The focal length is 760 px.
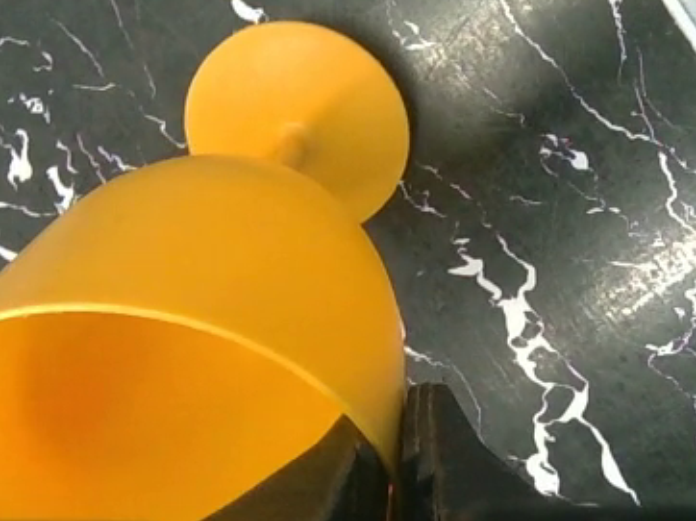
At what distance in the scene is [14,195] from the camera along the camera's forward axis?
32.6cm

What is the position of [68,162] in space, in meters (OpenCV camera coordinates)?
(-0.109, -0.038, 0.316)

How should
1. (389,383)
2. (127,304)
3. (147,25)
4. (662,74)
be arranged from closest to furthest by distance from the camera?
(127,304) < (389,383) < (662,74) < (147,25)

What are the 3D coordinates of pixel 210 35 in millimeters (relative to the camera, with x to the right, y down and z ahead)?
(-49, -81, 288)

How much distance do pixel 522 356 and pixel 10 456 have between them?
19.7 cm

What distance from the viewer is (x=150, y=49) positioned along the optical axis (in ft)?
0.967

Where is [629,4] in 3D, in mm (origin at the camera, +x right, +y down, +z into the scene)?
(94, -86, 249)

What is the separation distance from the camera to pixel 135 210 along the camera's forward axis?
0.123m

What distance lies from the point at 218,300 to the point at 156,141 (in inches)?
8.33

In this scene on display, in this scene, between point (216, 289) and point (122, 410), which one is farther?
point (122, 410)

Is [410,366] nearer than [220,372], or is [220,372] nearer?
[220,372]

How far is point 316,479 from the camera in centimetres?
9.7

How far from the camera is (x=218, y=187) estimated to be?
0.130 m

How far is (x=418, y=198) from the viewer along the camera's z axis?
285mm

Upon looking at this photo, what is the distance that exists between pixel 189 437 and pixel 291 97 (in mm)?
132

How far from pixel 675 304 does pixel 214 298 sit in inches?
8.59

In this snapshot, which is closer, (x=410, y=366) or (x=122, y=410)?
(x=122, y=410)

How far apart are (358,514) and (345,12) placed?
207mm

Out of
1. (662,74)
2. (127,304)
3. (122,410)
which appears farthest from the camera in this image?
(662,74)

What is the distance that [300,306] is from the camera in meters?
0.114

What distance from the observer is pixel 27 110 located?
314 mm

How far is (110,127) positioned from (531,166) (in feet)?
0.530

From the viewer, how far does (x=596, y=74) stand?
0.845 ft
